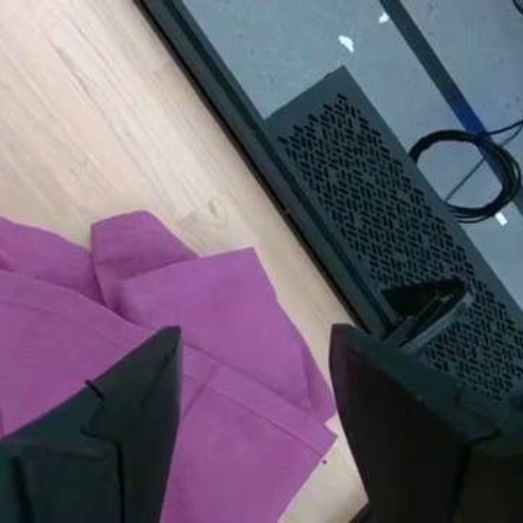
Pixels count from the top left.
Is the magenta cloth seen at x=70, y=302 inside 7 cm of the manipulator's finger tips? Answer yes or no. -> No.
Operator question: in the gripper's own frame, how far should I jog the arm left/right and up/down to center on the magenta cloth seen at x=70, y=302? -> 8.2 cm left, then 4.7 cm down.
